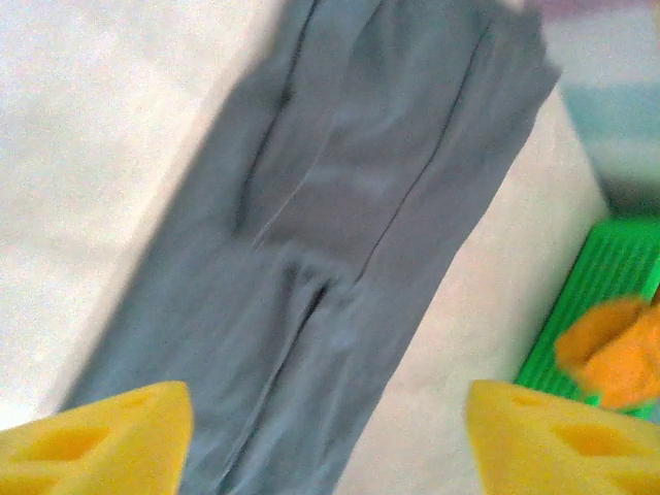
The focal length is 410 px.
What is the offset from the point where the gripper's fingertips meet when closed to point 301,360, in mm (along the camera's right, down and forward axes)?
(-18, 49, 215)

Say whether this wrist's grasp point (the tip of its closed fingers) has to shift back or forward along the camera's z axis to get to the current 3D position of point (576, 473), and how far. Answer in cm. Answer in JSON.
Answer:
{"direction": "back", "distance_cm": 3.7}

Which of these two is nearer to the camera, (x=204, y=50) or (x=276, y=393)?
(x=204, y=50)

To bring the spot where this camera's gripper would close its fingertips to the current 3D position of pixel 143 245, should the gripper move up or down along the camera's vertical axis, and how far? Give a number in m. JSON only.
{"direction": "up", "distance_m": 0.037}

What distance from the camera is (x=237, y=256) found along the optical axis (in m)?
0.252

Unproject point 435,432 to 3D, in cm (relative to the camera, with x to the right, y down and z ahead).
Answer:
(12.6, 20.8, 45.6)

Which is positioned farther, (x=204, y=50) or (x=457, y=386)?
(x=457, y=386)

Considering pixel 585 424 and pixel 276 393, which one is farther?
pixel 276 393

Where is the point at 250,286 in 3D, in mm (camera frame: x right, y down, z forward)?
(-48, 24, 263)

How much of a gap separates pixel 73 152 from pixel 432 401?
0.399 m

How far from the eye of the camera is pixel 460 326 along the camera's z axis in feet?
1.377

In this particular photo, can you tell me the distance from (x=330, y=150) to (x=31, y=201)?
0.168m

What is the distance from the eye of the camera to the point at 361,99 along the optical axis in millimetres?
269

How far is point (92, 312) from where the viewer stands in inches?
8.40

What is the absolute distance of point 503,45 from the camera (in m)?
0.333

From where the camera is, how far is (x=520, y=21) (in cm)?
33.6

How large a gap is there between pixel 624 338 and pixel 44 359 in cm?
50.0

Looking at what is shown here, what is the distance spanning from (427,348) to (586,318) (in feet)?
0.653

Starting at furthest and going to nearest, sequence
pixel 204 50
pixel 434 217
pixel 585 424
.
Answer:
pixel 434 217, pixel 204 50, pixel 585 424

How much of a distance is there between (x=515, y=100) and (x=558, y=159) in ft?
0.375

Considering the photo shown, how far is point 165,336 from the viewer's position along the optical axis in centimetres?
24.0

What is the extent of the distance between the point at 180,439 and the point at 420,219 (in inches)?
11.04

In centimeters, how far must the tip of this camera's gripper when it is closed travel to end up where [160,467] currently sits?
3.7

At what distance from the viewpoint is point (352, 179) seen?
285mm

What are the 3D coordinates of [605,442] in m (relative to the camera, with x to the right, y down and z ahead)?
(0.048, 0.033, 0.069)

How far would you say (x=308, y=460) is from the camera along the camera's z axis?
1.137 ft

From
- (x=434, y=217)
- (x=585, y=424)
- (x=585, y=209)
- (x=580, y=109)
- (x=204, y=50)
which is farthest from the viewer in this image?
(x=585, y=209)
